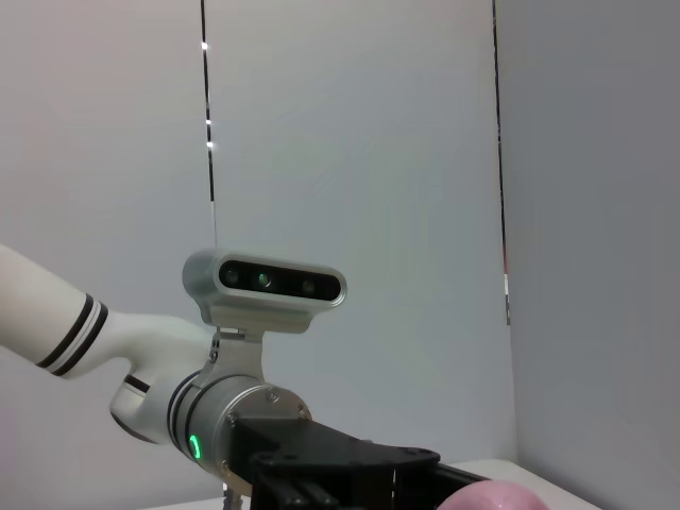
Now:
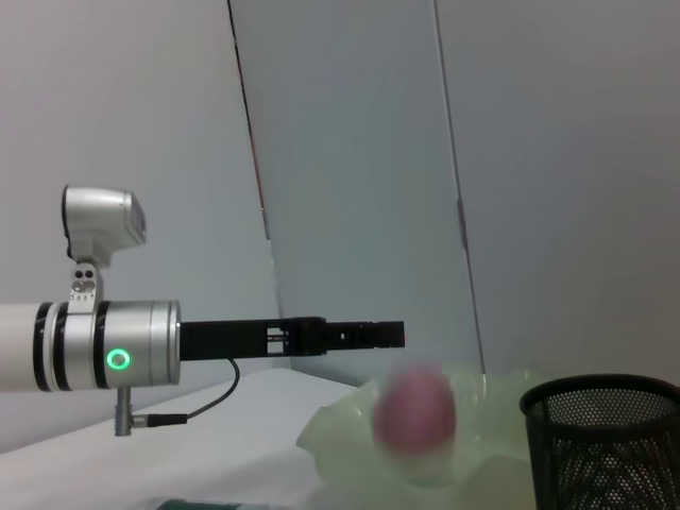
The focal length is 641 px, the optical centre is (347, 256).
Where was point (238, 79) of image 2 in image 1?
[497, 164]
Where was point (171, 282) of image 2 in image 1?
[409, 354]
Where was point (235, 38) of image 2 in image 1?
[499, 125]
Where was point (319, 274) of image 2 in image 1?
[561, 373]
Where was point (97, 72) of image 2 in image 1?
[369, 156]
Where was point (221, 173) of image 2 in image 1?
[469, 254]
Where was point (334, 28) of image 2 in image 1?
[611, 126]
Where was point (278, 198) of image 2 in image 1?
[525, 285]
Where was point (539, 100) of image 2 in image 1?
out of view
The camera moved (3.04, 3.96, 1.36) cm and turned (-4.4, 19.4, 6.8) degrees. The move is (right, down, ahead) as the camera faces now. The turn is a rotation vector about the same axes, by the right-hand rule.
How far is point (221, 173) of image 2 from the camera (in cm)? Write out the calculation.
Same point in image 1: (469, 254)
Lens distortion: small
With the camera's turn undone = (469, 254) rotated by (4.4, -19.4, -6.8) degrees = (246, 203)
Disparity in y = 203 - 173 = 30 px
Pixels from centre = 203 - 256 = -53 px
Depth = (focal length × move down - pixels from centre × move ahead) / disparity = (641 × 3.96 - (-53) × 1.36) / 30 = (2538.36 - (-72.08)) / 30 = 2610.44 / 30 = 87.0 cm
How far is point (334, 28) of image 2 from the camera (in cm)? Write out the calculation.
Same point in image 1: (611, 126)
Lens distortion: small
With the camera's turn undone = (611, 126) rotated by (4.4, -19.4, -6.8) degrees = (365, 68)
Disparity in y = 68 - 28 = 40 px
Pixels from centre = 68 - 256 = -188 px
Depth = (focal length × move down - pixels from centre × move ahead) / disparity = (641 × 3.96 - (-188) × 1.36) / 40 = (2538.36 - (-255.68)) / 40 = 2794.04 / 40 = 69.9 cm
